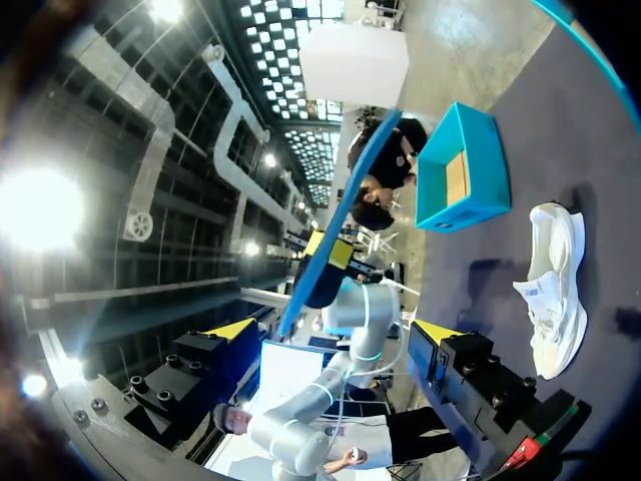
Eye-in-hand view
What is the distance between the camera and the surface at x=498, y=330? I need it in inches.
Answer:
14.3 in
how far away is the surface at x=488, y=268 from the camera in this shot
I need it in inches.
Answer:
18.0 in
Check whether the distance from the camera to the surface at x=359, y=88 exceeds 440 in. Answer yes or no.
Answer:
no
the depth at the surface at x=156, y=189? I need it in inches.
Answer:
119.5 in
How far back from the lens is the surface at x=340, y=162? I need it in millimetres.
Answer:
7036 mm
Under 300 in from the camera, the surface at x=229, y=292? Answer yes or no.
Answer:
yes
